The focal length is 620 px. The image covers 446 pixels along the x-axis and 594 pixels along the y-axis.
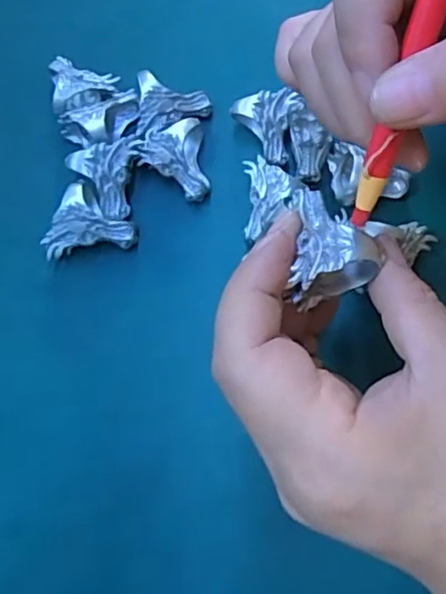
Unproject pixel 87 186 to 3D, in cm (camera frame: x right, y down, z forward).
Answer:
(-6.2, -5.3, 29.1)

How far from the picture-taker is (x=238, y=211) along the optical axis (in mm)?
300

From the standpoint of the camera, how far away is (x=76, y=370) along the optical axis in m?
0.299

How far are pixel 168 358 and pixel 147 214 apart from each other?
0.068m

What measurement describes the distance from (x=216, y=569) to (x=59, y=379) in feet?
0.334

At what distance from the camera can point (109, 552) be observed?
0.924 ft

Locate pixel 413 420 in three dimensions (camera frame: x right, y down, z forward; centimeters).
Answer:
(5.1, 3.1, 17.1)

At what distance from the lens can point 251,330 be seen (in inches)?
6.72

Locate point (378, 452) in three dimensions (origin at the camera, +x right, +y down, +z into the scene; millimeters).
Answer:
(40, 38, 166)

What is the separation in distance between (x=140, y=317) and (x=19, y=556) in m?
0.099

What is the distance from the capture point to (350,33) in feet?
0.497

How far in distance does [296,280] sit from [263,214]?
0.295 feet

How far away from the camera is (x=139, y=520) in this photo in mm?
284

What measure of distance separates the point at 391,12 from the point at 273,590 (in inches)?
8.80

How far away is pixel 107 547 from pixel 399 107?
0.214m

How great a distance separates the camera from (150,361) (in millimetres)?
296

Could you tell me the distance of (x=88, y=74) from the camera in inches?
11.87

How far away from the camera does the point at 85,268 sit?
0.305 m
